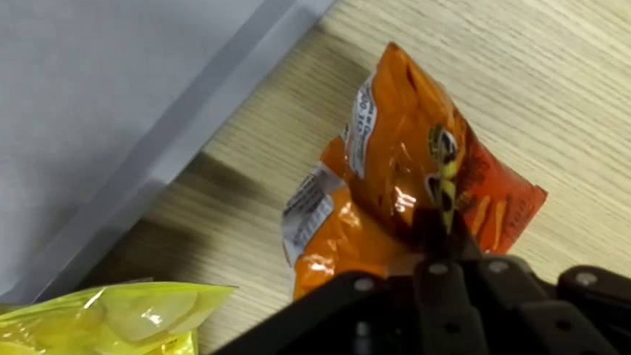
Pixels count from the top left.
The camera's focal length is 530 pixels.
> Depth reading at pixel (212, 268), in cm? Leave out the unit.
27.7
> Pixel (508, 307) vs the bag at (406, 143): is the first one farther from the camera? (yes/no)
no
> i need the depth for pixel (121, 169)
Measure in cm. Leave out the unit.
24.6
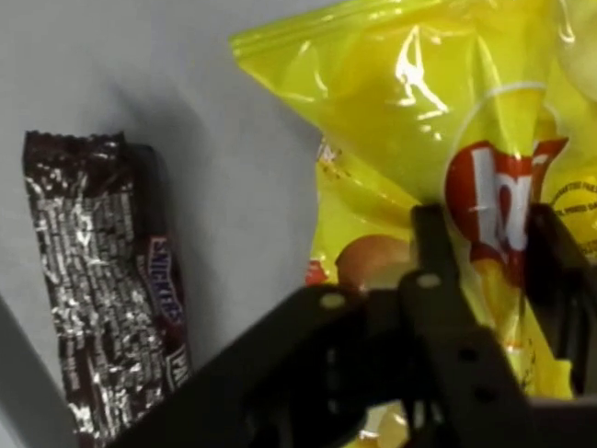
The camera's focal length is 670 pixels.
> Depth reading at the yellow chip bag at (412, 83), in cm? Leave out the unit.
14.9
> Pixel (562, 32) vs pixel (11, 441): is the first one farther from the camera? (yes/no)
no
> i need the depth for pixel (321, 65)
Measure in cm. Leave out the unit.
15.1
